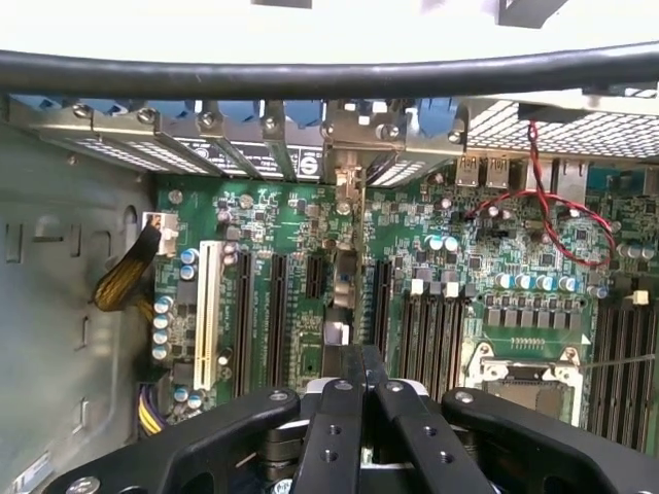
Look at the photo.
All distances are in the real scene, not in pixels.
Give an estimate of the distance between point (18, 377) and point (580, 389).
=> The distance is about 29.6 cm.
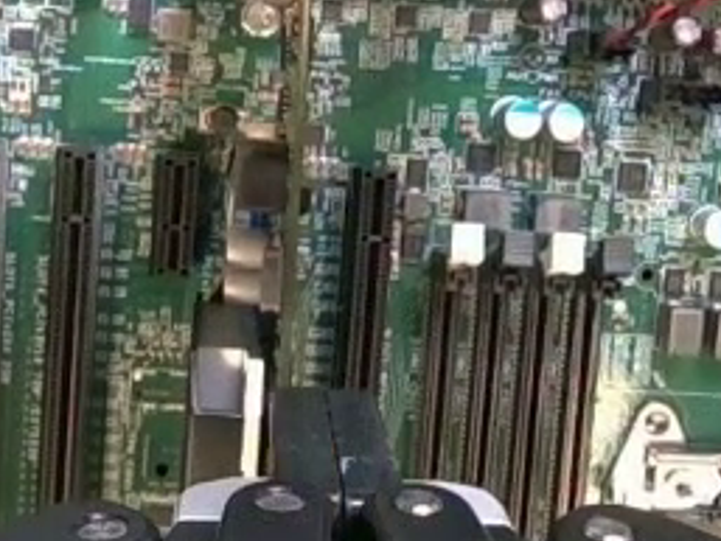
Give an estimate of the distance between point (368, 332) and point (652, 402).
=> The distance is about 6.6 cm.
